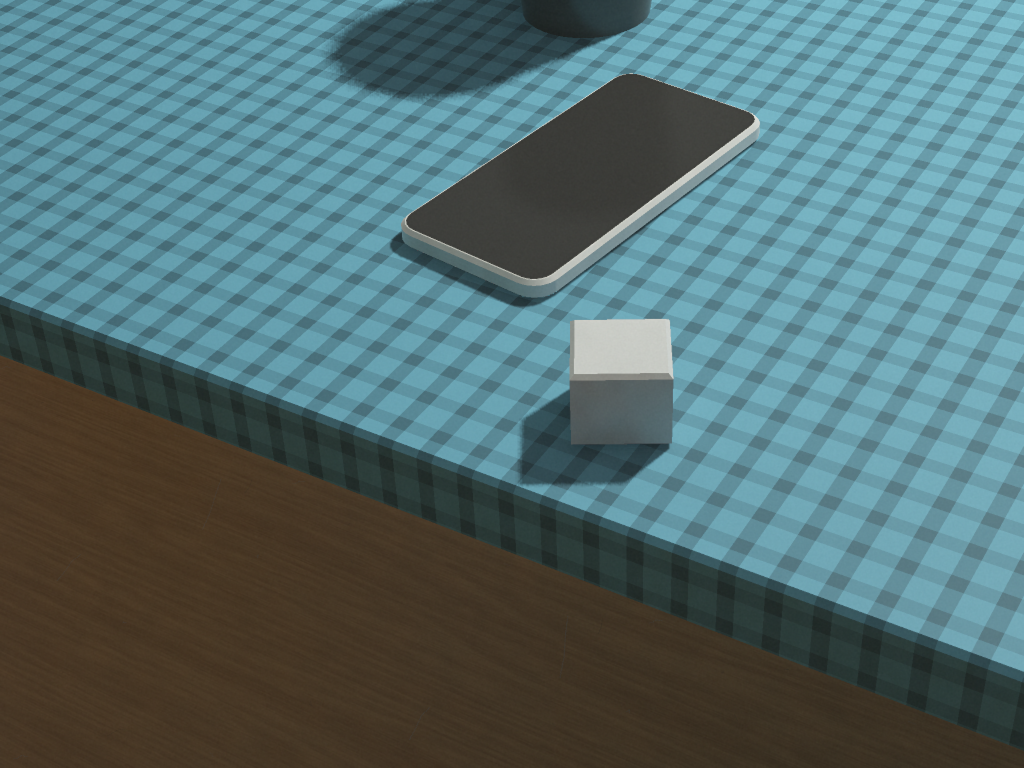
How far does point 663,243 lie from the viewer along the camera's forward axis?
2.129 ft

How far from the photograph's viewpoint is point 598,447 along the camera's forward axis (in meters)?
0.560

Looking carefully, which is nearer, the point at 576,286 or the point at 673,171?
the point at 576,286

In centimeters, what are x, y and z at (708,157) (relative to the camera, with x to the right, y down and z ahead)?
(7.6, -8.7, 68.0)

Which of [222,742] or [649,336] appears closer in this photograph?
[649,336]

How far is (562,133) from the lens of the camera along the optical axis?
27.47 inches

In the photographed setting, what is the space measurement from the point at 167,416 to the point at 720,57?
0.294 meters

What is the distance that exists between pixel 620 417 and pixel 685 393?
0.037m

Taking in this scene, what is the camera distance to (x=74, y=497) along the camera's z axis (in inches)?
62.03

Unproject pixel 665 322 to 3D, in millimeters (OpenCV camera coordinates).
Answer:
(49, -20, 562)

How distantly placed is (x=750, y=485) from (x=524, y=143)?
0.681ft

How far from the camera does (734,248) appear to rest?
644 mm

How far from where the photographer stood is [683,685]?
1373 mm

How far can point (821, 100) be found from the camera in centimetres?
72.7

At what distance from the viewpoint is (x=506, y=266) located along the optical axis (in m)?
0.627

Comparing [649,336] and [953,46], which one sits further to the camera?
[953,46]

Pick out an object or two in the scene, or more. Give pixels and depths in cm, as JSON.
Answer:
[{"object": "phone", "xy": [579, 184], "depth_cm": 66.8}]

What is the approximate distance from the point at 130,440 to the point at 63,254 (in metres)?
0.999
